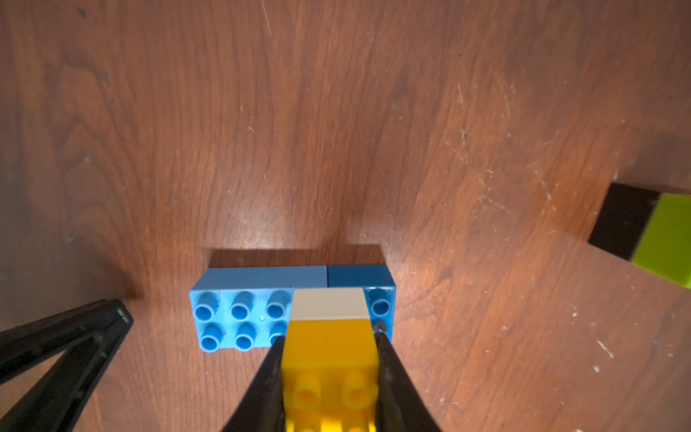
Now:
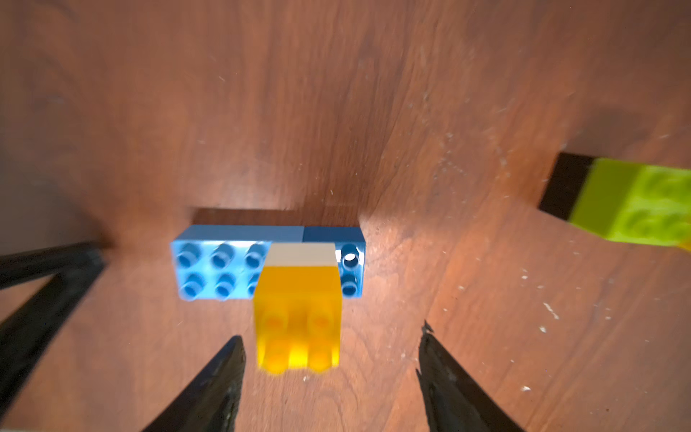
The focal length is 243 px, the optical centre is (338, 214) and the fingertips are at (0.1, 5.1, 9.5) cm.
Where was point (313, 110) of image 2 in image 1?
[345, 154]
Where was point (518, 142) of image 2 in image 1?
[564, 174]
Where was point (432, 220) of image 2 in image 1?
[472, 259]
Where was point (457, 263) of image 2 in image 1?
[500, 302]
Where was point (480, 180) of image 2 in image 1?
[524, 216]
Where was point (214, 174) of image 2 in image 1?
[243, 223]
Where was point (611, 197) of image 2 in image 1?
[684, 239]
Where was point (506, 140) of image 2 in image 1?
[552, 173]
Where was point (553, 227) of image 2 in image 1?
[606, 261]
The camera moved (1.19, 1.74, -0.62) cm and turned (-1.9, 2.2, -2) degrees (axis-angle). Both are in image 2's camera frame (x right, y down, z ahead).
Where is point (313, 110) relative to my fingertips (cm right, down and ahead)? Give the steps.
In image 1: (345, 154)
Lens distortion: small, but non-square pixels can throw off triangulation
Depth ≈ 11.7 cm
Right of the camera ≈ -1.2 cm
Down from the camera ≈ -4.7 cm
Offset = (right, down, depth) - fingertips = (-1.2, -4.7, 11.7) - (0.1, 5.1, 9.5) = (-1.3, -9.8, 2.2) cm
Would the fingertips close on that exact spot? no
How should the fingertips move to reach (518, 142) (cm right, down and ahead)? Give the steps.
In image 1: (564, 174)
Lens distortion: small
With the camera's turn undone = (564, 174) rotated by (1.9, -2.2, 2) degrees = (550, 175)
Disparity in y = 175 - 142 = 33 px
Pixels from centre = 175 - 214 = -39 px
Depth = (focal length × move down - pixels from centre × move ahead) / disparity = (243 × 1.74 - (-39) × (-0.62)) / 33 = (422.82 - 24.18) / 33 = 398.64 / 33 = 12.1 cm
Right of the camera ≈ 9.0 cm
Down from the camera ≈ -3.4 cm
Offset = (right, down, depth) - fingertips = (9.0, -3.4, 12.1) - (0.1, 5.1, 9.5) = (8.9, -8.5, 2.6) cm
Would the fingertips close on that exact spot? no
